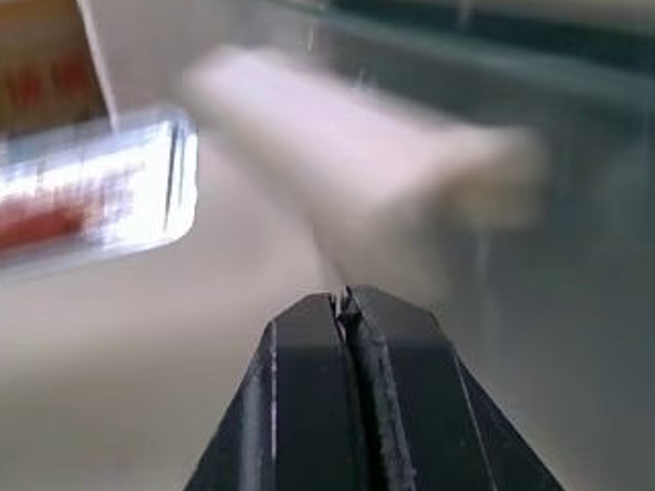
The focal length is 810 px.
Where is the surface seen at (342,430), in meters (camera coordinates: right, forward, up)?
(0.001, 0.066, -0.015)

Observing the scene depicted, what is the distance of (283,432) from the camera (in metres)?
0.066

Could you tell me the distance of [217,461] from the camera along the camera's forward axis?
6.7 cm

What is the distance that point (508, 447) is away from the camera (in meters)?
0.067

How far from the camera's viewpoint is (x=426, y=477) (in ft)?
0.206

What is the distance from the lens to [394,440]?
67 mm

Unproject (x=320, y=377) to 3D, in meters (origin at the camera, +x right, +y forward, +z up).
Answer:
(-0.001, 0.071, -0.012)

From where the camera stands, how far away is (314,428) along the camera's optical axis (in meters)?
0.066

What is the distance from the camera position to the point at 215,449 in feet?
0.223

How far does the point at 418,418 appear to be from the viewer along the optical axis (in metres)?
0.068

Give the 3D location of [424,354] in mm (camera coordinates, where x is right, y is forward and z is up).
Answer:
(9, 74, -10)

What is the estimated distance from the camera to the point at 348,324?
82mm
